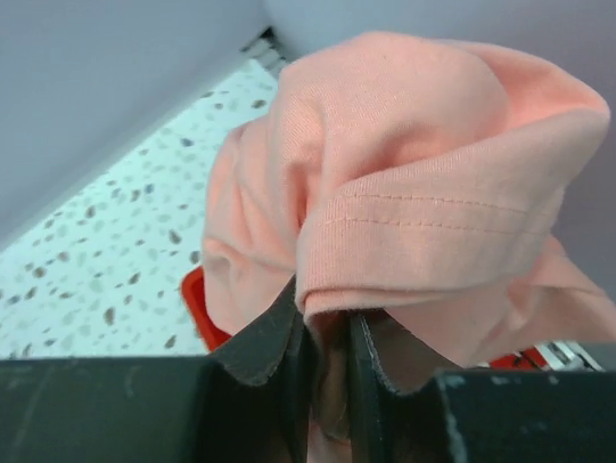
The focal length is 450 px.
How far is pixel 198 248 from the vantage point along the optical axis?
628mm

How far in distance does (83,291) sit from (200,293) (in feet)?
0.72

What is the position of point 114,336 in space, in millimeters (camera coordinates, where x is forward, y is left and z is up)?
(614, 259, -141)

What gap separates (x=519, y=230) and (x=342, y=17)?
1.426 ft

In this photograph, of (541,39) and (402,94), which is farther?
(541,39)

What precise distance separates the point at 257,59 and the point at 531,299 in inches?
25.69

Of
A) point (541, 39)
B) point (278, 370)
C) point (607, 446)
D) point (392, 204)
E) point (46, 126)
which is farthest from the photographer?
point (46, 126)

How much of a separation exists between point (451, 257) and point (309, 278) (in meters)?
0.03

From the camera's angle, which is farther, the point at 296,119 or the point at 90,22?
the point at 90,22

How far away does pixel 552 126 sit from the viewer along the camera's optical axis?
11.3 cm

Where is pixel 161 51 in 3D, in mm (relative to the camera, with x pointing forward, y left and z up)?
(640, 208, 254)

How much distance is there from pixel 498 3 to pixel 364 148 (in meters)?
0.24

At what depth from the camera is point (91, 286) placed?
2.111 ft

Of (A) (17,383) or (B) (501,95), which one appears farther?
(B) (501,95)

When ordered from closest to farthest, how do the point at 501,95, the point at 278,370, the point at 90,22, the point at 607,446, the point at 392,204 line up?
the point at 607,446, the point at 278,370, the point at 392,204, the point at 501,95, the point at 90,22

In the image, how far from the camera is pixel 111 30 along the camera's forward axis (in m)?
0.57

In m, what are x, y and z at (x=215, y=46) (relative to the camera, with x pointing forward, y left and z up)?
(0.691, 0.141, 0.285)

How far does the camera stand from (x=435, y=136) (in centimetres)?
11.3

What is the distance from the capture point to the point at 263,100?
0.68 meters

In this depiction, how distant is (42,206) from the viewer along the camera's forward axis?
697 millimetres

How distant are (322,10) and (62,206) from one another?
48.2 centimetres

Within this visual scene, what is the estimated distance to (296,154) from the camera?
11.8 centimetres

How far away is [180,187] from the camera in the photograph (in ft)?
2.18
